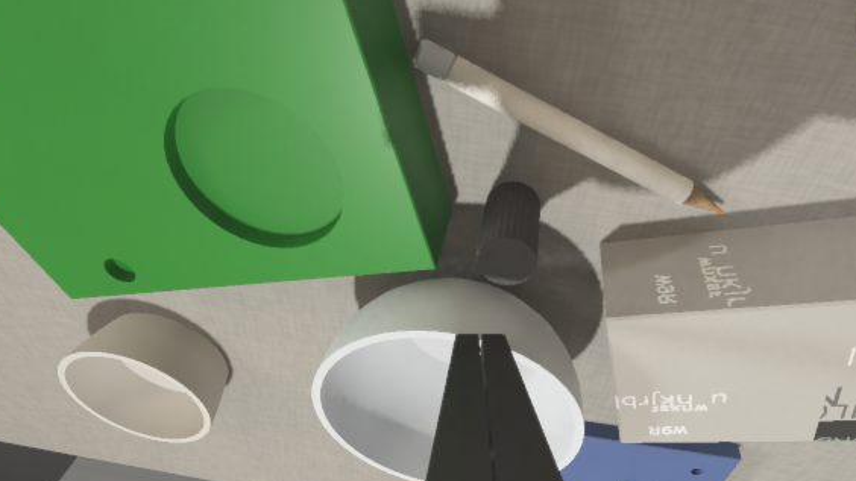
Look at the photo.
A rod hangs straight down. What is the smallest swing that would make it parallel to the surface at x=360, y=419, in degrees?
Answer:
approx. 7°
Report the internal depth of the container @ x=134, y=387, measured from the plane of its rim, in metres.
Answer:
approx. 0.025 m
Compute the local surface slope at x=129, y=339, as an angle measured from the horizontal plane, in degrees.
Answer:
approx. 80°
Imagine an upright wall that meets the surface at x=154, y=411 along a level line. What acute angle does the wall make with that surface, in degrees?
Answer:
approx. 10°
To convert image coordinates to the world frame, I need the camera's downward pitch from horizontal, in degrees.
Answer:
approx. 50°
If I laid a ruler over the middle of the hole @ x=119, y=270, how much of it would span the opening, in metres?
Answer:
approx. 0.011 m
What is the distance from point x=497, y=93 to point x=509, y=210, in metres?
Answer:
approx. 0.034 m
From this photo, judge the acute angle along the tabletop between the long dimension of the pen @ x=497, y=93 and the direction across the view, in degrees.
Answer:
approx. 23°
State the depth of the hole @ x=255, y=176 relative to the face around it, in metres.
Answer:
approx. 0.006 m
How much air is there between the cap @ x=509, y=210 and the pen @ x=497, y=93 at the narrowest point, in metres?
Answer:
approx. 0.020 m
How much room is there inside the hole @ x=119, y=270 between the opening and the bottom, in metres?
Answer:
approx. 0.005 m
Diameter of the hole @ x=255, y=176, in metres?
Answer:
approx. 0.051 m
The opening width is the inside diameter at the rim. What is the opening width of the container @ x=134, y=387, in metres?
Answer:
approx. 0.064 m
